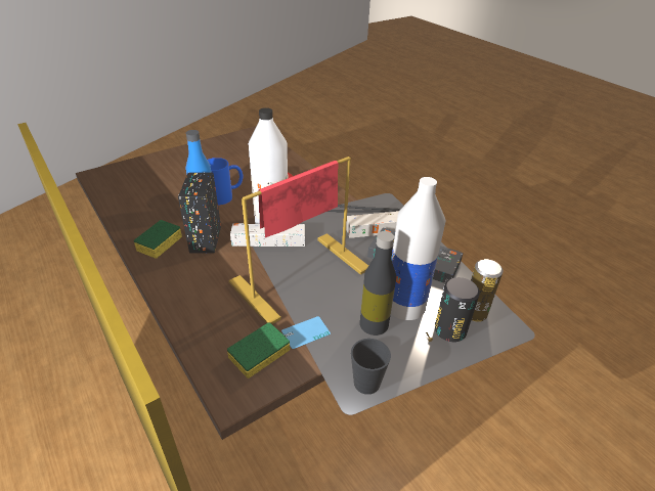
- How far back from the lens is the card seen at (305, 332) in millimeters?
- 965 mm
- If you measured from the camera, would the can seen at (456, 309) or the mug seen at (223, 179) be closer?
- the can
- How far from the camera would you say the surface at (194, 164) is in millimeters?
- 1165 mm
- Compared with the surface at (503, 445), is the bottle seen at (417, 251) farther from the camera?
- nope
